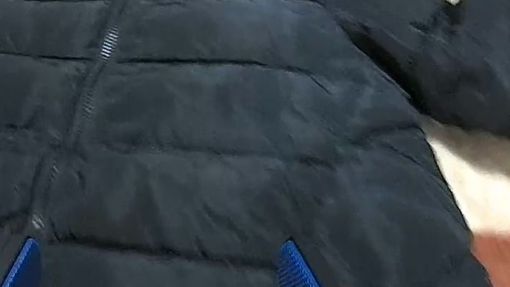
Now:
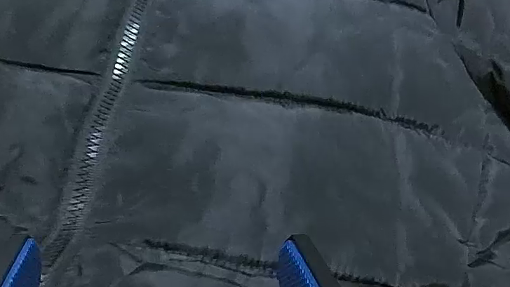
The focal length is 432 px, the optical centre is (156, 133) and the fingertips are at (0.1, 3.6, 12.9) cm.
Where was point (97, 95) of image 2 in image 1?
[92, 69]
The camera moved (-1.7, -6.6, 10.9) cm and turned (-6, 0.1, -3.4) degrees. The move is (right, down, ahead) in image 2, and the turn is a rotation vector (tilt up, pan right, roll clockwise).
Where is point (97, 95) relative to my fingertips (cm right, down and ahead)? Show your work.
Match in image 1: (92, 69)
Lens distortion: small
With the camera's turn undone = (92, 69) rotated by (6, -0.1, 3.4) degrees = (95, 18)
Disparity in y = 18 - 95 = -77 px
Pixels from centre = 18 - 133 = -115 px
Depth = (focal length * move down - pixels from centre * move ahead) / disparity = (432 * (-6.6) - (-115) * 10.9) / (-77) = (-2851.2 - (-1253.5)) / (-77) = -1597.7 / (-77) = 20.7 cm
Right of the camera = (x - centre x) * depth / focal length = (97 - 156) * 20.7 / 432 = -2.8 cm
Down from the camera = (y - centre y) * depth / focal length = (95 - 133) * 20.7 / 432 = -1.8 cm
Offset = (right, down, depth) - fingertips = (-2.8, -1.8, 20.7) - (0.1, 3.6, 12.9) = (-2.9, -5.4, 7.8) cm
If I closed now, would that point be between the fingertips? no
